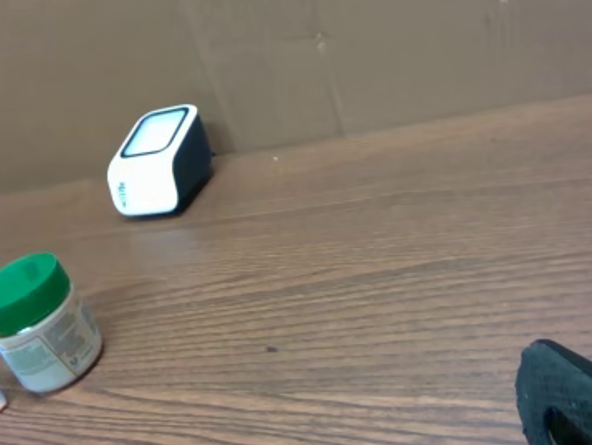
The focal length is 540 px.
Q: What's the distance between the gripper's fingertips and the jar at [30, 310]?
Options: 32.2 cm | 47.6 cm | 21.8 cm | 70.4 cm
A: 32.2 cm
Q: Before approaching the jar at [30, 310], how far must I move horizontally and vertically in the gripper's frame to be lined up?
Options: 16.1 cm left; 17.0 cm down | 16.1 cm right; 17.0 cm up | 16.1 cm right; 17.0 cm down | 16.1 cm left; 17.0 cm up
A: 16.1 cm left; 17.0 cm down
